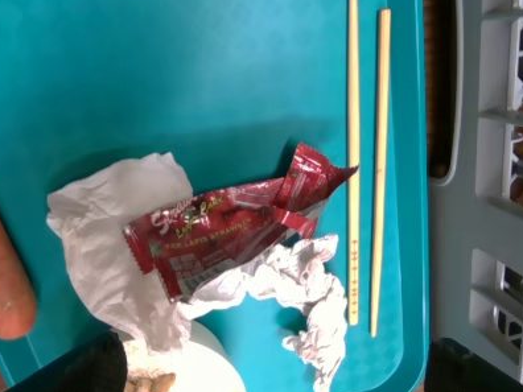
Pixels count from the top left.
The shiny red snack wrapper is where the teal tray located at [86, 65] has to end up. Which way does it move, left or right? right
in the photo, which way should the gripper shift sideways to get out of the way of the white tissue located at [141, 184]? right
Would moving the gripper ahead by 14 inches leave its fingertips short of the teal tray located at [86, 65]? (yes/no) no
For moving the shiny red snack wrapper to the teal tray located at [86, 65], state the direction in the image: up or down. up
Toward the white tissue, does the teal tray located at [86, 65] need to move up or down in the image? down
